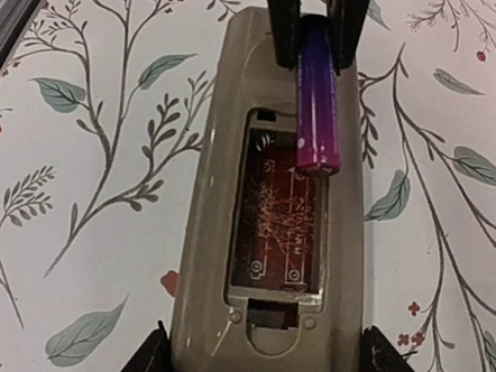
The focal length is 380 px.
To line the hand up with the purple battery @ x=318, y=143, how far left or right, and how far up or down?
right 1.1 cm, up 5.3 cm

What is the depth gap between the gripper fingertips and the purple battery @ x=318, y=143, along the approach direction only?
approx. 1.5 cm

